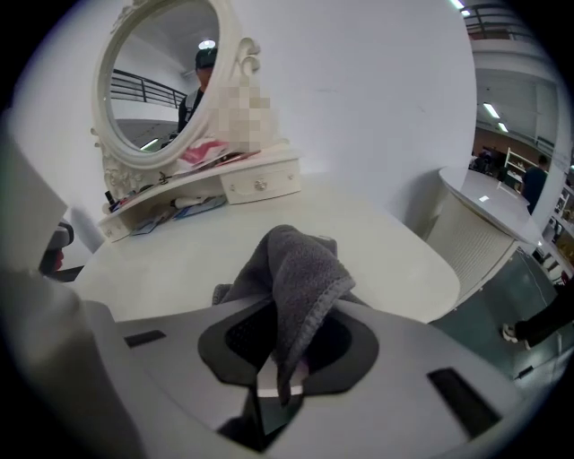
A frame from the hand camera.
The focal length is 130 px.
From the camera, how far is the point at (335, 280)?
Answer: 6.8 cm
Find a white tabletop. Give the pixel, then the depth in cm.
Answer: (378, 241), 15.8 cm
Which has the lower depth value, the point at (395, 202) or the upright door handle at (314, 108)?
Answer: I'd need a view that shows the upright door handle, and this one doesn't.
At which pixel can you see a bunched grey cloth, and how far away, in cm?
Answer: (300, 269), 8.1 cm
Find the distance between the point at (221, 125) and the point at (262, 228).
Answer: 30.4 cm
